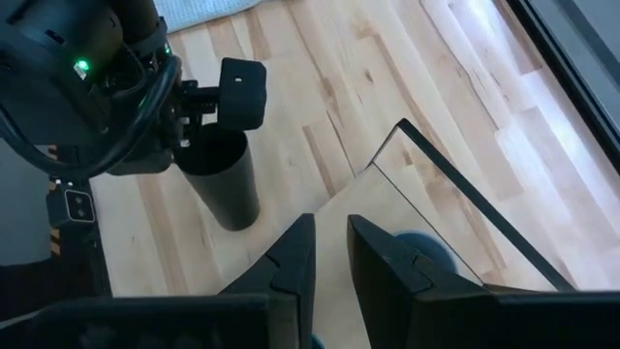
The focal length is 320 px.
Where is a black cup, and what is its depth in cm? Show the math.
Pixel: (214, 161)
Endpoints: (199, 195), (251, 158)
Span in the image = sqrt((251 - 199)**2 + (195 - 158)**2) = 64 px
Physical span ~ 7.2 cm
Distance = focal length * physical span / span in the image = 320 * 7.2 / 64 = 36.0 cm
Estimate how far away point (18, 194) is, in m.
1.247
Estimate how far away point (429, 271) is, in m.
0.068
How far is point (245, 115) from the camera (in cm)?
25.9
